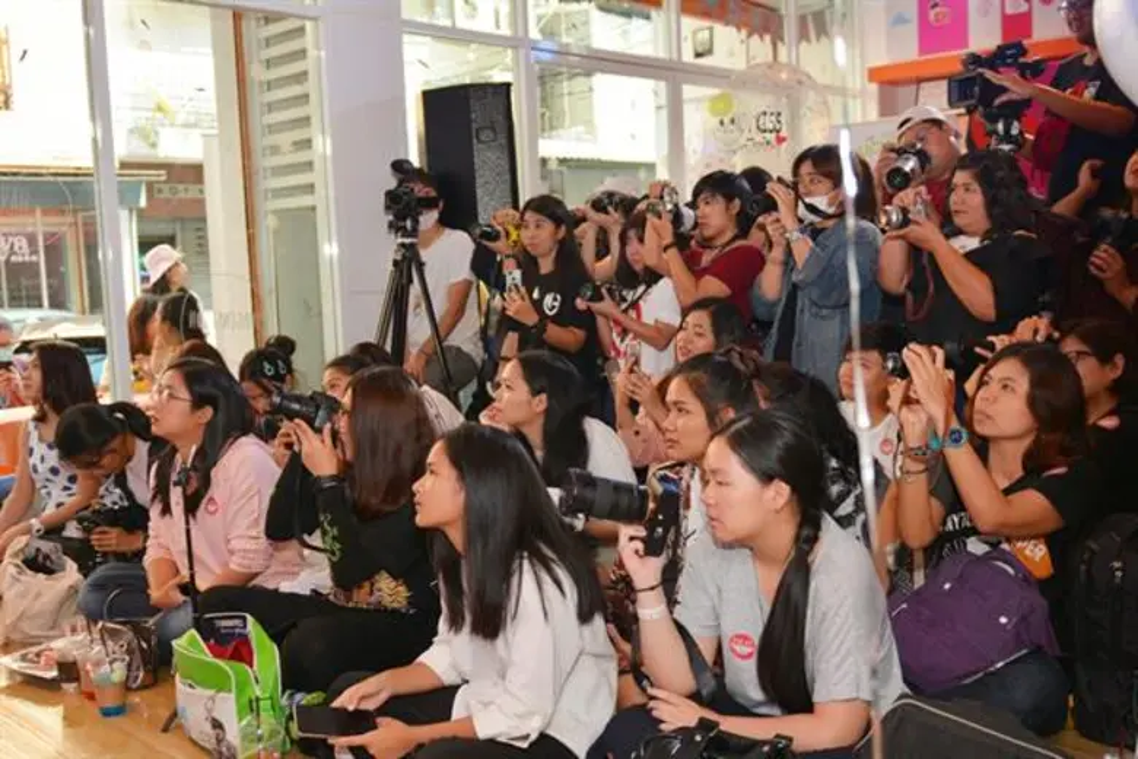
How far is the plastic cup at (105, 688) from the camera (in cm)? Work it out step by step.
Edge pixels: (104, 652), (103, 716)
Physical size ≈ 17.1 cm
Apparent size = √((104 − 103)² + (716 − 652)²) = 64 px
Focal length ≈ 1140 px
Depth = focal length × physical size ÷ apparent size = 1140 × 17.1 ÷ 64 = 304.6 cm
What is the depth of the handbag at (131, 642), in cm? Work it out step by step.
Edge pixels: (107, 595), (158, 679)
Physical size ≈ 27.5 cm
Apparent size = √((158 − 107)² + (679 − 595)²) = 98 px
Depth = focal length × physical size ÷ apparent size = 1140 × 27.5 ÷ 98 = 319.9 cm
